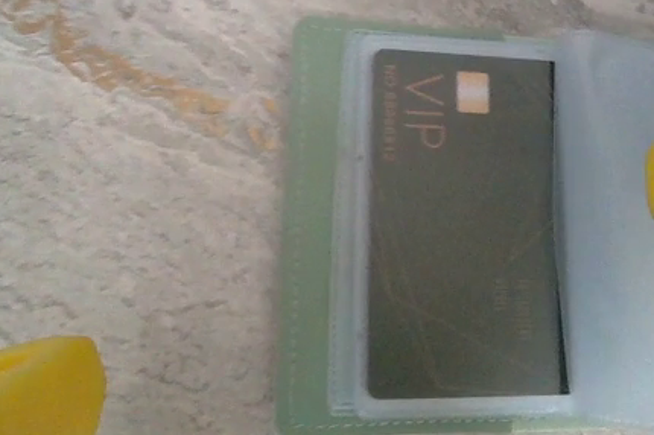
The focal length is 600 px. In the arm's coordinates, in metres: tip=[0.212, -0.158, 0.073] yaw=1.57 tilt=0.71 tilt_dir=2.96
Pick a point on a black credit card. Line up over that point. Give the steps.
Black credit card: at (467, 222)
Where the gripper would land: (367, 346)
Gap right in the picture ≈ 0.025 m
Gap up in the picture ≈ 0.030 m
Picture right, in the arm's axes = (cos(yaw), sin(yaw)) = (cos(1.57), sin(1.57)) = (0.001, 1.000)
Picture up, in the arm's axes = (-sin(yaw), cos(yaw)) = (-1.000, 0.001)
Move = gap right * picture right + gap up * picture up = 0.025 * (0.001, 1.000) + 0.030 * (-1.000, 0.001) = (-0.030, 0.025) m
New position = tip + move = (0.212, -0.158) + (-0.030, 0.025) = (0.182, -0.133) m
Length of the move = sqrt((-0.030)^2 + 0.025^2) = 0.039 m
Already lined up (within 0.02 m)? 0.039 >= 0.02, so no
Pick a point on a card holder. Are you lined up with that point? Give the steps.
Card holder: at (295, 238)
Where the gripper would land: (367, 346)
Gap right in the picture ≈ -0.017 m
Gap up in the picture ≈ 0.027 m
Picture right, in the arm's axes = (cos(yaw), sin(yaw)) = (cos(1.57), sin(1.57)) = (0.001, 1.000)
Picture up, in the arm's axes = (-sin(yaw), cos(yaw)) = (-1.000, 0.001)
Move = gap right * picture right + gap up * picture up = -0.017 * (0.001, 1.000) + 0.027 * (-1.000, 0.001) = (-0.027, -0.017) m
New position = tip + move = (0.212, -0.158) + (-0.027, -0.017) = (0.185, -0.175) m
Length of the move = sqrt((-0.027)^2 + (-0.017)^2) = 0.032 m
Lined up (within 0.02 m)? 0.032 >= 0.02, so no
